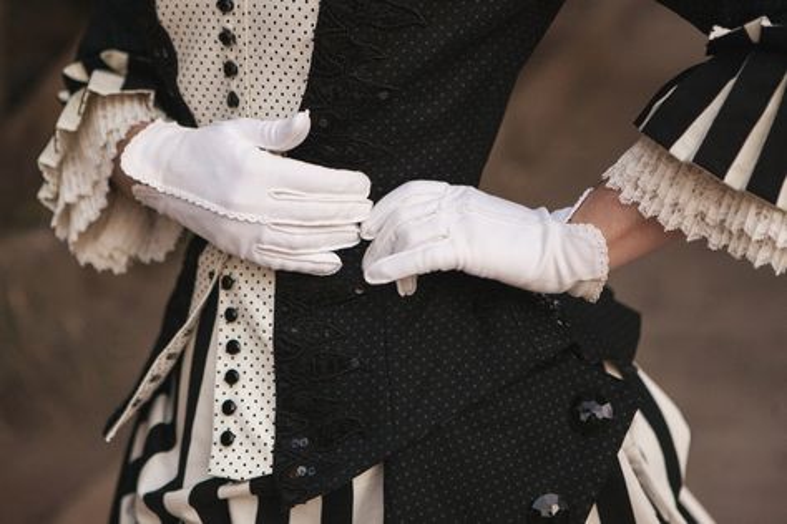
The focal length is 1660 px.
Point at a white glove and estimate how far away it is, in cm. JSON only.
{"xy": [251, 189], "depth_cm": 125.7}
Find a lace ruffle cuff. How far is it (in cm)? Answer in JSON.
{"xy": [92, 169], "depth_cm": 143.9}
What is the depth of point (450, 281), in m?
1.29
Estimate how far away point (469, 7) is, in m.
1.26
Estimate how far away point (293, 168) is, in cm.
125.4
